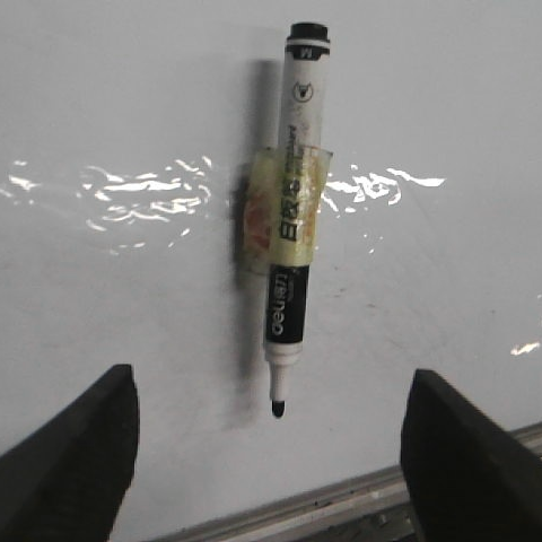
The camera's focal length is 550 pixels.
What's the distance from the claw tips to the marker @ <296, 197>?
[A] 7.3 cm
[B] 21.9 cm
[C] 12.7 cm
[D] 37.8 cm
Answer: [A]
